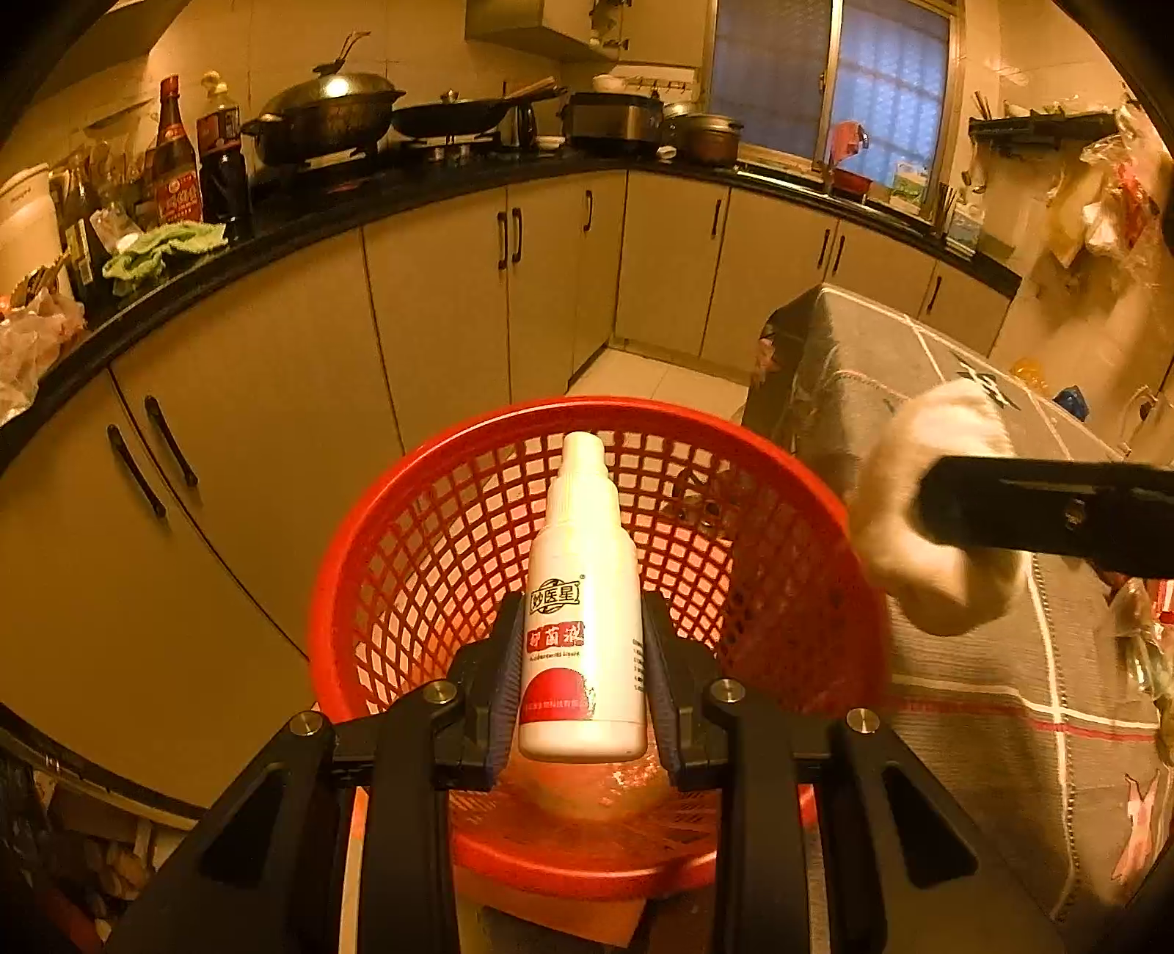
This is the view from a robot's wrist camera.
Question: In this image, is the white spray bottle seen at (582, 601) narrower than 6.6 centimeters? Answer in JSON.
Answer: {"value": true}

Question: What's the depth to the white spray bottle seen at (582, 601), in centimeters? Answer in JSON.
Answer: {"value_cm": 10.1}

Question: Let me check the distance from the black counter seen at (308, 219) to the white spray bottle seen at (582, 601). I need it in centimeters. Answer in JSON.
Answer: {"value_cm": 57.1}

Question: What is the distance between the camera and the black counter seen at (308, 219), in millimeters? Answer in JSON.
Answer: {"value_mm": 401}

